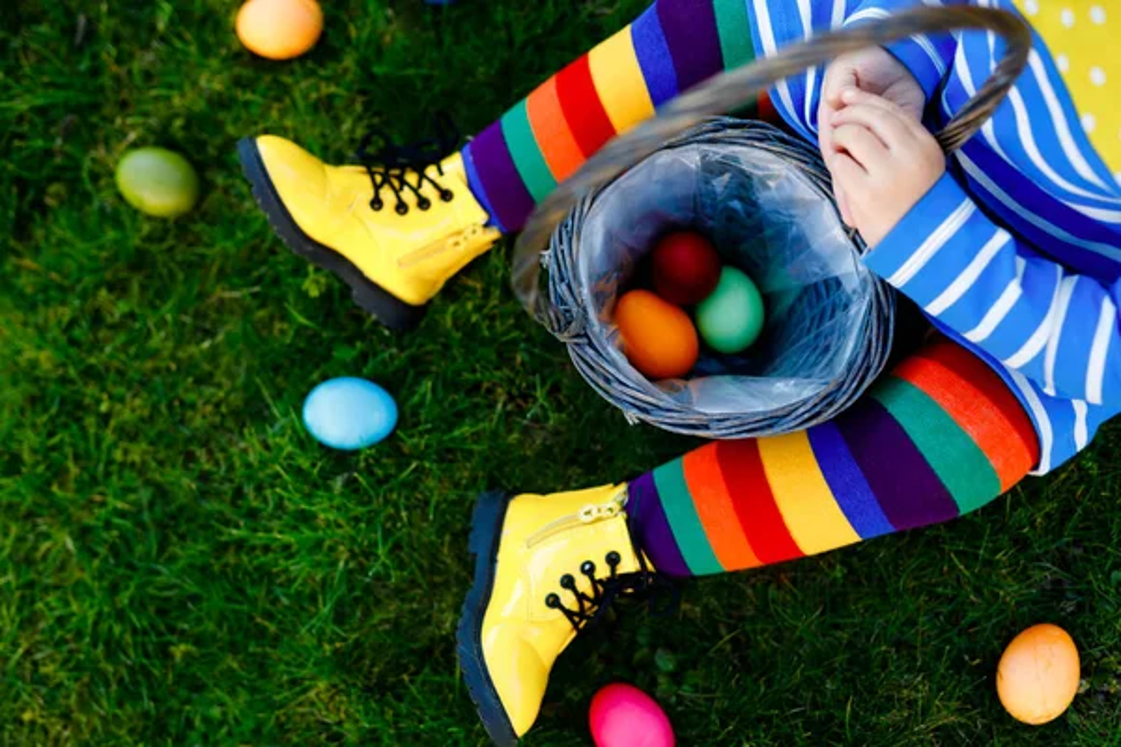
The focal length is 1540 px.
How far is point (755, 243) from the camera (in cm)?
94.9
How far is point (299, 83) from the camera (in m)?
1.042
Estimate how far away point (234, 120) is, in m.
1.041
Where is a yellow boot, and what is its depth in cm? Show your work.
Pixel: (372, 219)
Opposite edges: (241, 167), (473, 258)
Span in pixels = √((473 - 241)² + (258 - 167)²) = 249 px
True span ≈ 15.7 cm
Depth = focal length × true span / span in pixels = 1540 × 15.7 / 249 = 97.1 cm
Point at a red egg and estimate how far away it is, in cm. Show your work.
Pixel: (684, 267)
Opposite edges: (682, 232), (686, 305)
Span in pixels = √((686 - 682)² + (305 - 232)²) = 73 px
True span ≈ 4.3 cm
Depth = focal length × true span / span in pixels = 1540 × 4.3 / 73 = 90.7 cm
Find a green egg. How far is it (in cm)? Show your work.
Pixel: (731, 314)
Opposite edges: (723, 352), (740, 271)
Span in pixels = √((740 - 723)² + (352 - 271)²) = 83 px
True span ≈ 4.9 cm
Depth = focal length × true span / span in pixels = 1540 × 4.9 / 83 = 90.9 cm
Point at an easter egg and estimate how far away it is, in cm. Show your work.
Pixel: (1037, 675)
Opposite edges: (1024, 721), (1052, 626)
Span in pixels = √((1052 - 1024)² + (721 - 626)²) = 99 px
True span ≈ 6.1 cm
Depth = focal length × true span / span in pixels = 1540 × 6.1 / 99 = 94.9 cm
